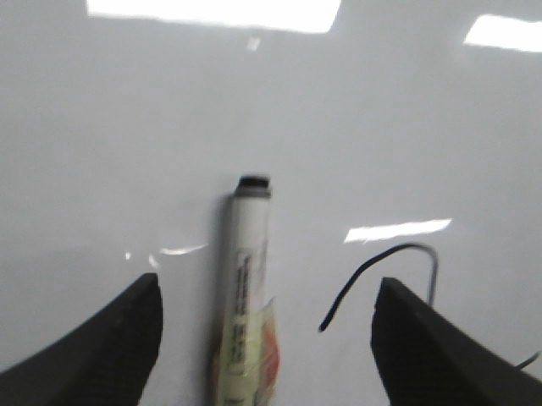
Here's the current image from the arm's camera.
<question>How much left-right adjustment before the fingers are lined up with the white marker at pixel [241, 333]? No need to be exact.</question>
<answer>Left by 0.01 meters</answer>
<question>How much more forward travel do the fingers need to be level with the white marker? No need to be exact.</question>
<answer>0.04 meters</answer>
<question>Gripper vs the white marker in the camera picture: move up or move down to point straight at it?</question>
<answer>Down</answer>
